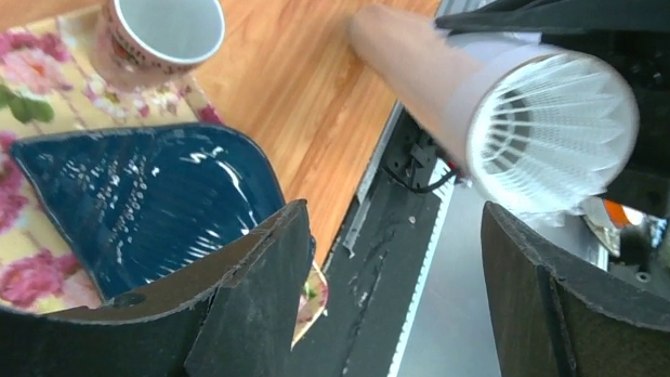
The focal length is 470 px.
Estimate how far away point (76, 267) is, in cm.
29.9
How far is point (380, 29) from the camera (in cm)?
37.0
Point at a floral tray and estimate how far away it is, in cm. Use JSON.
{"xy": [17, 87], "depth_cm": 29.7}
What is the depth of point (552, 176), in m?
0.186
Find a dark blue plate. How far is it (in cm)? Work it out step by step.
Location: (155, 193)
Edges: (56, 226), (241, 133)
Span in the image = √((241 - 56)² + (226 - 133)²) = 207 px
Real span ≈ 13.5 cm
Depth = focal length · real span / span in the image = 470 · 13.5 / 207 = 30.7 cm
